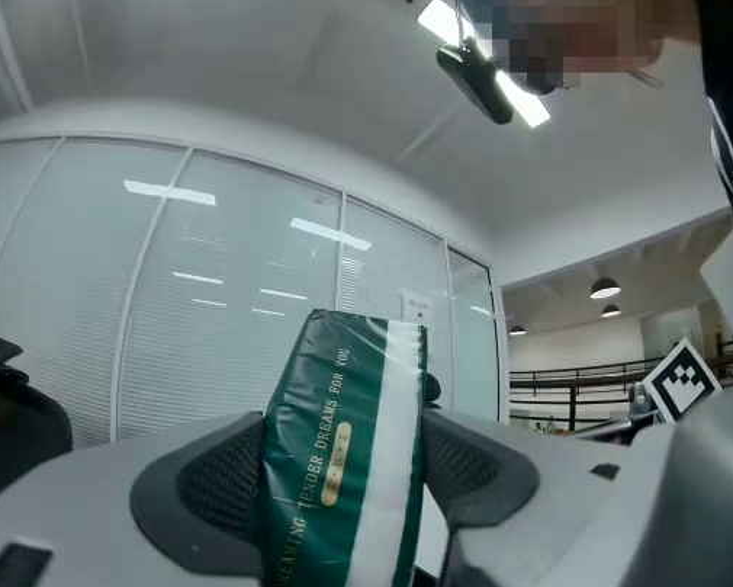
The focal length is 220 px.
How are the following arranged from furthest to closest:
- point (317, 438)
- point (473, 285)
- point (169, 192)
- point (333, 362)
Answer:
point (473, 285) > point (169, 192) > point (333, 362) > point (317, 438)

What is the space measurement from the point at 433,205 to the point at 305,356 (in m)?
2.438

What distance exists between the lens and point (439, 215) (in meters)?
2.210

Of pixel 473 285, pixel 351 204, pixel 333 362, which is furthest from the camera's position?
pixel 473 285

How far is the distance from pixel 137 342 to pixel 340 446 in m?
1.185

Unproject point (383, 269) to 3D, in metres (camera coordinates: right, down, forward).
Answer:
(0.126, -0.173, 1.577)

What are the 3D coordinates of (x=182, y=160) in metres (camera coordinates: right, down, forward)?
(-1.105, -0.860, 0.974)

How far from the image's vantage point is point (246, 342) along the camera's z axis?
0.952 meters

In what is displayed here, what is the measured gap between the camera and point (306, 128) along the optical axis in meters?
1.605

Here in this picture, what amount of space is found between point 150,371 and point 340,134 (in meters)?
2.266

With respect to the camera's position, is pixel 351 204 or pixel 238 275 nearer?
pixel 238 275

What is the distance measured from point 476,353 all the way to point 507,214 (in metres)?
1.951

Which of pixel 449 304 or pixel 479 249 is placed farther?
pixel 479 249

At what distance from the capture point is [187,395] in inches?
28.86

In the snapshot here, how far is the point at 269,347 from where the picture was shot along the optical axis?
1.006m

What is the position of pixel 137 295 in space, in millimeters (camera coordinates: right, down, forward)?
(-1068, -11, 710)

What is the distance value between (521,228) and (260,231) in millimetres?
2914

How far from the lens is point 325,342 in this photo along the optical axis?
10.3 centimetres

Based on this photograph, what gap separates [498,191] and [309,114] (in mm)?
2640

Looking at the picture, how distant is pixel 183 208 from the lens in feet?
3.052

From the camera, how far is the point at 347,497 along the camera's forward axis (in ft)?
0.204

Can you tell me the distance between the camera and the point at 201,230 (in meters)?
0.961

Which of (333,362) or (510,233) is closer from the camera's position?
(333,362)
